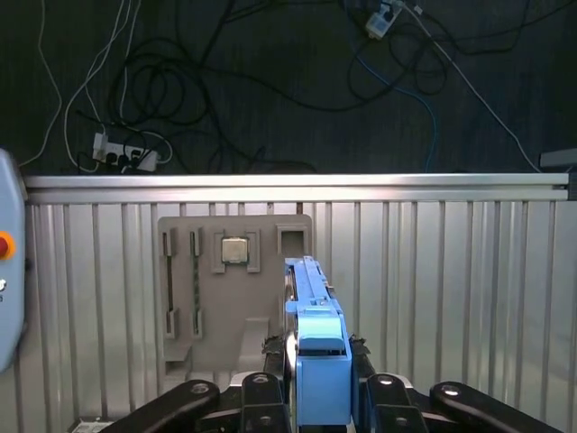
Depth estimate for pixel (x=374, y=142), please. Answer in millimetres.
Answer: Depth: 1285 mm.
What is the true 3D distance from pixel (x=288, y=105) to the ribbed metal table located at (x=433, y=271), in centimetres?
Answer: They're about 92.7 cm apart.
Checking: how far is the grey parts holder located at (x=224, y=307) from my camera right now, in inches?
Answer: The grey parts holder located at (x=224, y=307) sits about 19.2 in away.
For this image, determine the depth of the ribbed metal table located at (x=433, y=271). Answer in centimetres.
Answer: I'd say 49.9 cm.
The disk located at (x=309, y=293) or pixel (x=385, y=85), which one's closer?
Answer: The disk located at (x=309, y=293).
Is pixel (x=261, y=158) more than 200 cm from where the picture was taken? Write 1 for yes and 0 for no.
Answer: 0
